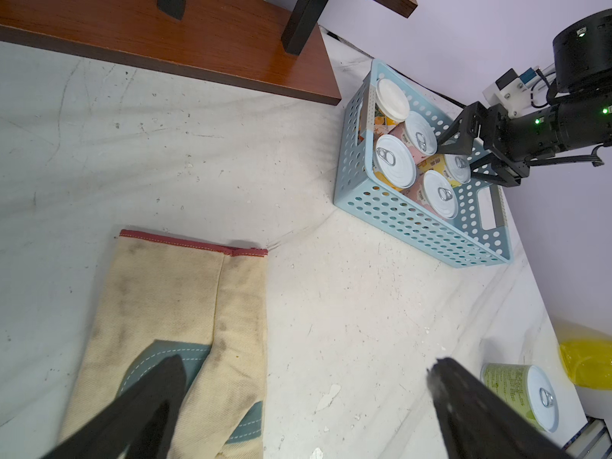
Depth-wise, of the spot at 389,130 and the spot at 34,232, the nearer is the spot at 34,232.
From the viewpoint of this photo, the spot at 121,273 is 205 millimetres away.
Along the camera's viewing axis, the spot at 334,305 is 304 millimetres out.
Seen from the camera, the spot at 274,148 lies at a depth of 332 millimetres.
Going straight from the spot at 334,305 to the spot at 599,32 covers 366 millimetres.
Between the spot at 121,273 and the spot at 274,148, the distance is 209 millimetres.
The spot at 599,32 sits 238 millimetres from the camera.
